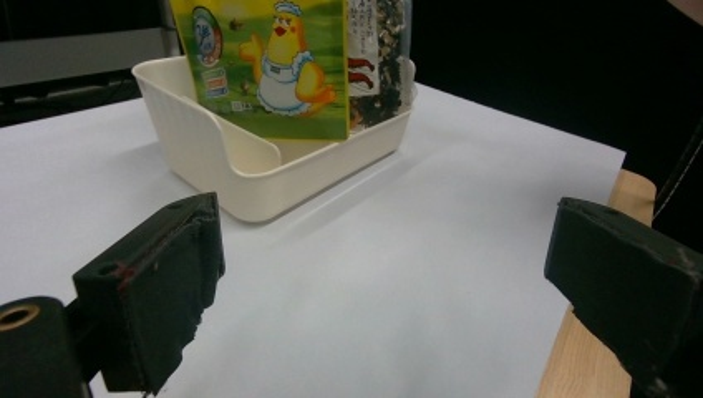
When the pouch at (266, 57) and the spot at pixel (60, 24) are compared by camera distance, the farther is the spot at pixel (60, 24).
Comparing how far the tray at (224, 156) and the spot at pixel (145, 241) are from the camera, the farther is the tray at (224, 156).
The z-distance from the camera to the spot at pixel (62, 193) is 11.3 in.
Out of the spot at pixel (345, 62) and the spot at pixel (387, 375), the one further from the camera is the spot at pixel (345, 62).
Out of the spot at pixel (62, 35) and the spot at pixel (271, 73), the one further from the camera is the spot at pixel (62, 35).
